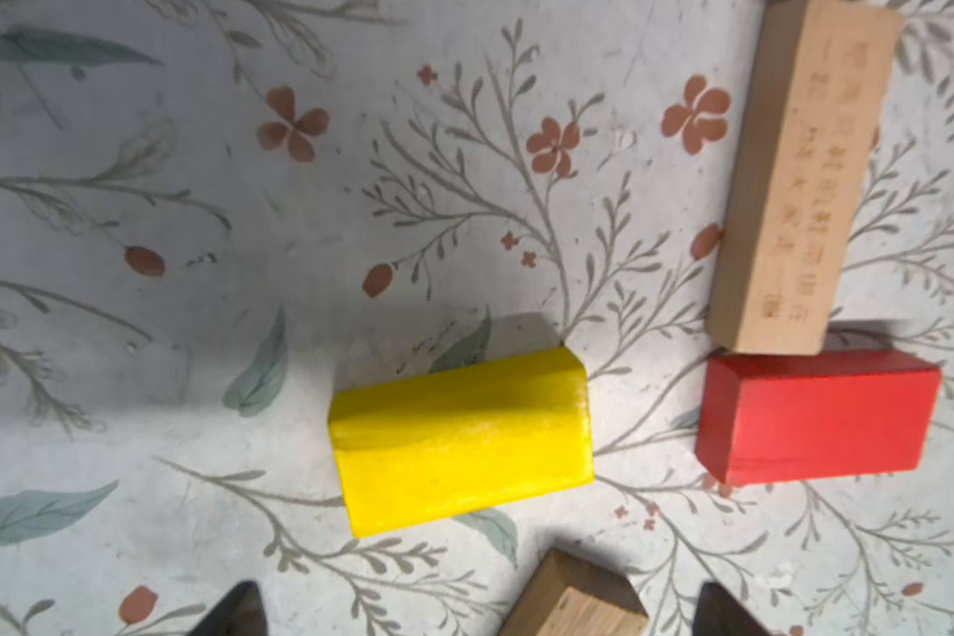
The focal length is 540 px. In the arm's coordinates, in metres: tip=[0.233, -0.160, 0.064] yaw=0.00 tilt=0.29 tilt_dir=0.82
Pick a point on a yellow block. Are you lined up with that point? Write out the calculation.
Yellow block: pixel (464, 440)
Where the gripper would land: (448, 496)
Offset right in the image ~ 0.004 m
Offset up in the image ~ 0.013 m
Image right, in the arm's axes = (cos(yaw), sin(yaw)) = (cos(0.00), sin(0.00)) = (1.000, 0.000)
Image up, in the arm's axes = (-sin(yaw), cos(yaw)) = (0.000, 1.000)
Move = offset right * image right + offset up * image up = 0.004 * (1.000, 0.000) + 0.013 * (0.000, 1.000) = (0.004, 0.013) m
New position = tip + move = (0.233, -0.160) + (0.004, 0.013) = (0.237, -0.147) m
Distance to move = sqrt(0.004**2 + 0.013**2) = 0.014 m
Lined up (within 0.02 m)? 0.014 < 0.02, so yes
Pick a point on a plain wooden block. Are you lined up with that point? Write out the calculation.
Plain wooden block: pixel (577, 621)
Where the gripper would land: (448, 496)
Offset right in the image ~ 0.034 m
Offset up in the image ~ -0.041 m
Image right, in the arm's axes = (cos(yaw), sin(yaw)) = (cos(0.00), sin(0.00)) = (1.000, 0.000)
Image up, in the arm's axes = (-sin(yaw), cos(yaw)) = (0.000, 1.000)
Move = offset right * image right + offset up * image up = 0.034 * (1.000, 0.000) + (-0.041) * (0.000, 1.000) = (0.034, -0.041) m
New position = tip + move = (0.233, -0.160) + (0.034, -0.041) = (0.267, -0.201) m
Distance to move = sqrt(0.034**2 + (-0.041)**2) = 0.053 m
Lined up (within 0.02 m)? 0.053 >= 0.02, so no
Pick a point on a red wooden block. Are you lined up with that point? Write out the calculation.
Red wooden block: pixel (830, 413)
Where the gripper would land: (448, 496)
Offset right in the image ~ 0.100 m
Offset up in the image ~ 0.010 m
Image right, in the arm's axes = (cos(yaw), sin(yaw)) = (cos(0.00), sin(0.00)) = (1.000, 0.000)
Image up, in the arm's axes = (-sin(yaw), cos(yaw)) = (0.000, 1.000)
Move = offset right * image right + offset up * image up = 0.100 * (1.000, 0.000) + 0.010 * (0.000, 1.000) = (0.100, 0.010) m
New position = tip + move = (0.233, -0.160) + (0.100, 0.010) = (0.333, -0.150) m
Distance to move = sqrt(0.100**2 + 0.010**2) = 0.100 m
Lined up (within 0.02 m)? 0.100 >= 0.02, so no
